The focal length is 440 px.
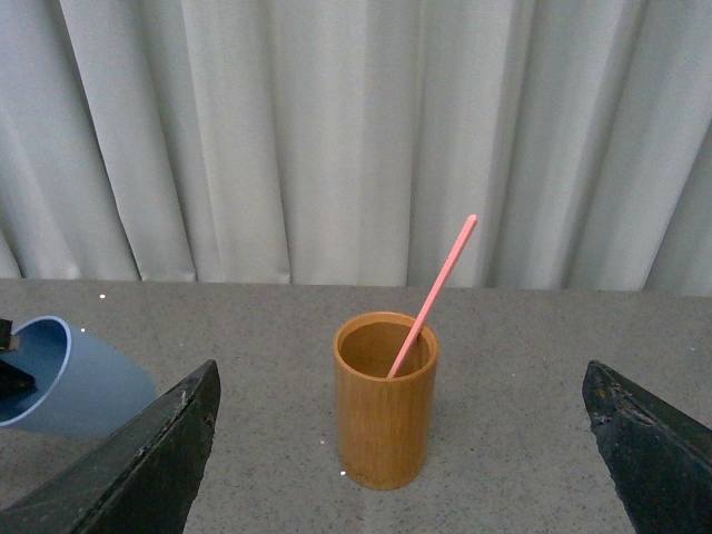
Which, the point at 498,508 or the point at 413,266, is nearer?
the point at 498,508

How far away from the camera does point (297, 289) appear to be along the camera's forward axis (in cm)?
63.5

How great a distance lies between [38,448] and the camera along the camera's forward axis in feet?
1.35

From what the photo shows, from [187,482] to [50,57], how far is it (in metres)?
0.59

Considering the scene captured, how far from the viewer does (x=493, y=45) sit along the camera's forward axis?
495mm

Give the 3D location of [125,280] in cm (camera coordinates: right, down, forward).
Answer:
(-34.4, 1.3, 65.5)

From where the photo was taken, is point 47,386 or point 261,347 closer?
point 47,386

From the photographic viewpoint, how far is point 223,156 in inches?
21.32

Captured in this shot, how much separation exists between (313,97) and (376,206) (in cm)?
15.6

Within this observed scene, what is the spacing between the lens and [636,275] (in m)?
0.63

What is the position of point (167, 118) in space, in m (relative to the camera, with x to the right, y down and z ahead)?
(-0.241, -0.196, 0.560)

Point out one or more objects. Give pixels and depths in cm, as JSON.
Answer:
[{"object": "chopstick", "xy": [434, 296], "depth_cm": 34.9}]

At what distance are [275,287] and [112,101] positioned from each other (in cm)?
30.5

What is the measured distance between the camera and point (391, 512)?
0.36 m

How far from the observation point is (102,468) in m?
0.07

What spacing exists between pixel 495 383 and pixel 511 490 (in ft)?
0.42

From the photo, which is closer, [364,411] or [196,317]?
[364,411]

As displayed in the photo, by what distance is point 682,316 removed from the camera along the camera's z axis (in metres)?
0.59
